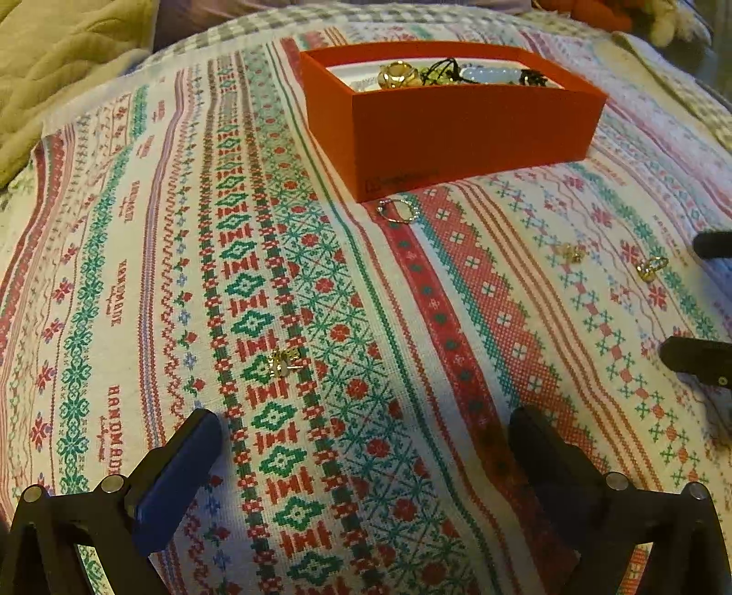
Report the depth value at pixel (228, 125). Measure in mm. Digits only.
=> 206
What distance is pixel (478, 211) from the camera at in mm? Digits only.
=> 154
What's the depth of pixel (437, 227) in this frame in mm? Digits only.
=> 150
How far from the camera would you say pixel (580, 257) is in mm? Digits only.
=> 138
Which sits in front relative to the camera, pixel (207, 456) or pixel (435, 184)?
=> pixel (207, 456)
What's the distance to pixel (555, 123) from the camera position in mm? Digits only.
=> 159
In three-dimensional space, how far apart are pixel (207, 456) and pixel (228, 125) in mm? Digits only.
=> 224
